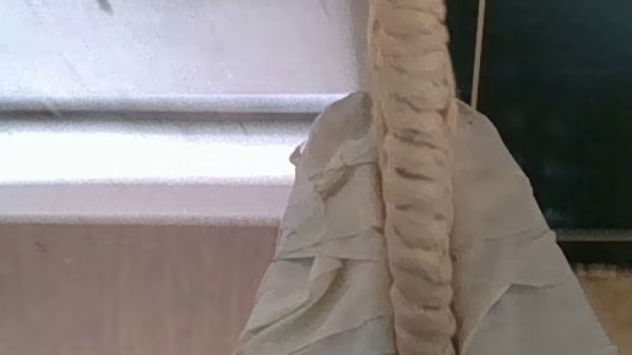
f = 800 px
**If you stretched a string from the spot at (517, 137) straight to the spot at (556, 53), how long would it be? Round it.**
They're about 2 cm apart.

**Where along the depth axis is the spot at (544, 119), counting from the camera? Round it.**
It's 19 cm away.

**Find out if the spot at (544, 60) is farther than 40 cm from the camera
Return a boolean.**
False

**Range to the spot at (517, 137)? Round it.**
I'd say 19 cm.

